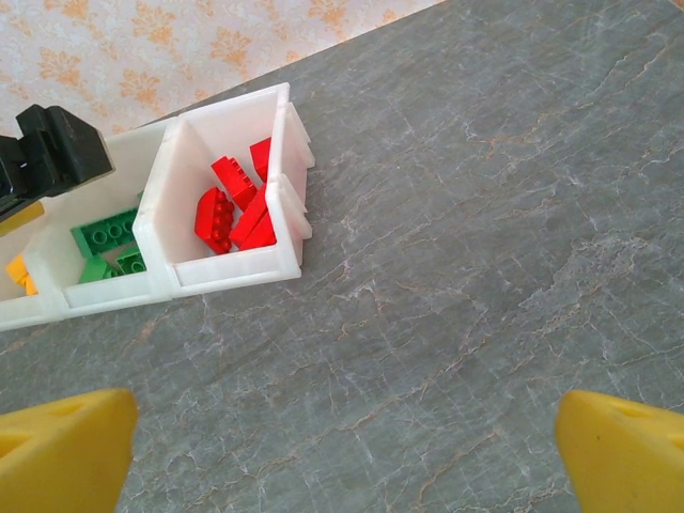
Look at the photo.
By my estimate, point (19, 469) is 62 mm from the camera.
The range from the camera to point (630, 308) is 265 mm.
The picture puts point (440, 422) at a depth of 264 mm.
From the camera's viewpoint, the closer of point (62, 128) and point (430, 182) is point (62, 128).
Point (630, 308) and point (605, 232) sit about 59 mm from each other.
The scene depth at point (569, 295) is 281 mm.
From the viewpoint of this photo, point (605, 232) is 297 mm away.
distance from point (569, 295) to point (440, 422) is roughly 122 mm
